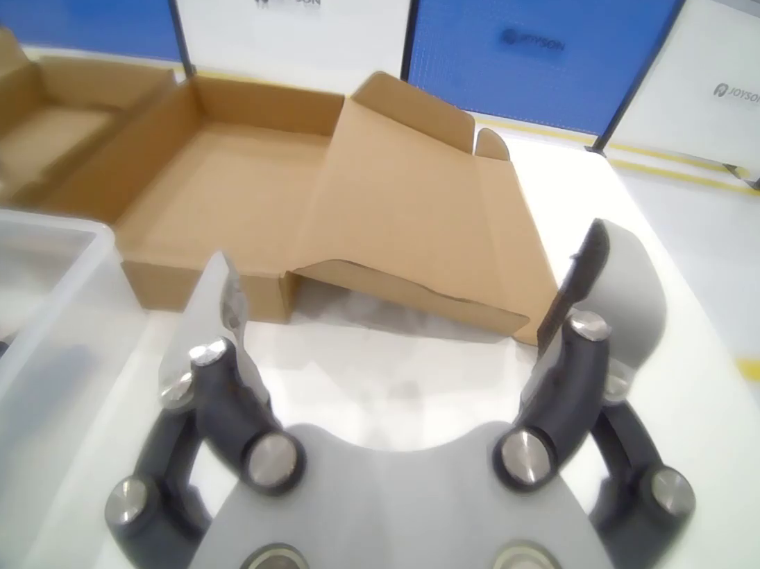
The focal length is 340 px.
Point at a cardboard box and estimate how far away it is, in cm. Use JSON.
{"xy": [371, 193], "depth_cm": 34.2}
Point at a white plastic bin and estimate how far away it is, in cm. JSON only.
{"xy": [75, 337], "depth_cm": 18.8}
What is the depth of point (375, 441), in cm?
23.7
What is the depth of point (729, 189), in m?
2.534
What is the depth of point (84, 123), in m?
0.441
